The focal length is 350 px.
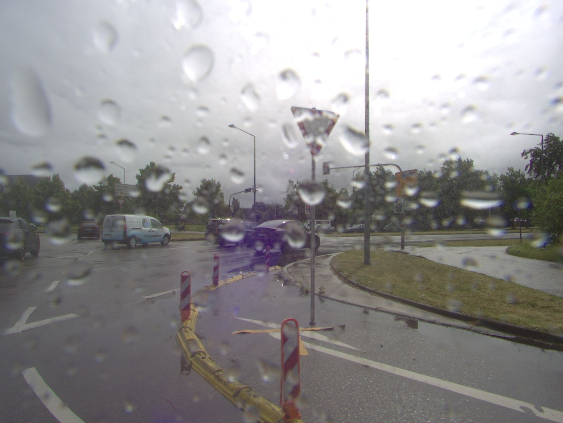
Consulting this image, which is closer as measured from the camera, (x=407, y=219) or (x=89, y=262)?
(x=89, y=262)

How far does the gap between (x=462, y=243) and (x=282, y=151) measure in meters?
26.5

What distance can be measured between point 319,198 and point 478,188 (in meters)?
32.2

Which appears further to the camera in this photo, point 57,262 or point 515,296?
point 57,262

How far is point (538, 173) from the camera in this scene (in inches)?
1453

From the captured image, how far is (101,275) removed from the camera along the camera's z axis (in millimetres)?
9405

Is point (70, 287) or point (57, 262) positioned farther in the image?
point (57, 262)

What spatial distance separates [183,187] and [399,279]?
4772 centimetres

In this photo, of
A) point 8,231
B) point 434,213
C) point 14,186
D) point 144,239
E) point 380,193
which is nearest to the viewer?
point 8,231

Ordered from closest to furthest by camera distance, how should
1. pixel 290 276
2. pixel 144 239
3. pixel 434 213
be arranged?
1. pixel 290 276
2. pixel 144 239
3. pixel 434 213

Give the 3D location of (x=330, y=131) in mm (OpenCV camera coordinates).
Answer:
(763, -1205, 5480)

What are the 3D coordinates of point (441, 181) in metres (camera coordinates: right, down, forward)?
(31.10, -5.65, 69.31)

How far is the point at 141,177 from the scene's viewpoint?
50727 millimetres

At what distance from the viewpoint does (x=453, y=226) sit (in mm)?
78303

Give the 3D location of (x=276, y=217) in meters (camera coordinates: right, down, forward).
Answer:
(-0.89, 0.99, 57.35)

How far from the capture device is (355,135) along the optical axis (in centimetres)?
530

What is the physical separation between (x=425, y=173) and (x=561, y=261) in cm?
5272

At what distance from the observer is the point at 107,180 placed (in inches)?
2165

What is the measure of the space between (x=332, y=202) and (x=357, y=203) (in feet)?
23.7

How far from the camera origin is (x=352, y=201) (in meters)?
54.2

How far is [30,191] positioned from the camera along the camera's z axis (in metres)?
63.5

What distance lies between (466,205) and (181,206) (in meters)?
50.1

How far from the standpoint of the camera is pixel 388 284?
812 cm
